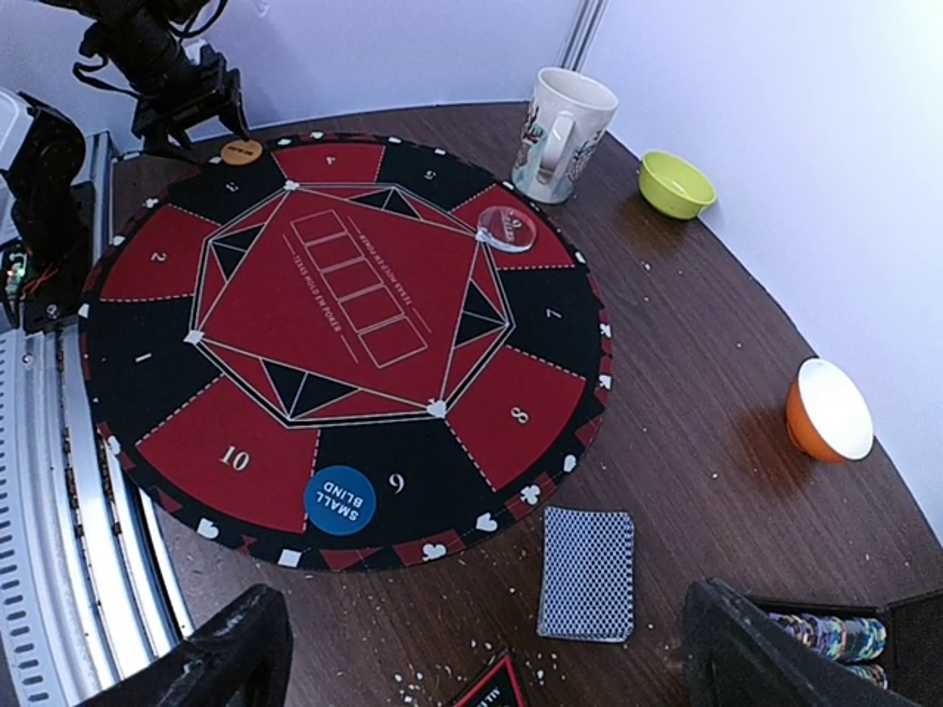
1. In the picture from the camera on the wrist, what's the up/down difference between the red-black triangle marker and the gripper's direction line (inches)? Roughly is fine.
down 8 in
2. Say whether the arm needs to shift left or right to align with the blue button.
left
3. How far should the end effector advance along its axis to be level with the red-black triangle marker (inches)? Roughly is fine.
around 4 in
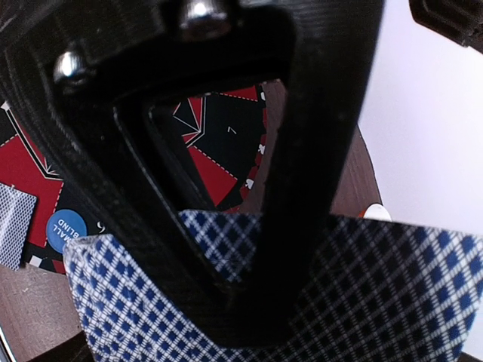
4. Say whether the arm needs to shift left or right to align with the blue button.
left
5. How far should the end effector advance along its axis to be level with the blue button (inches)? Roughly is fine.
around 5 in
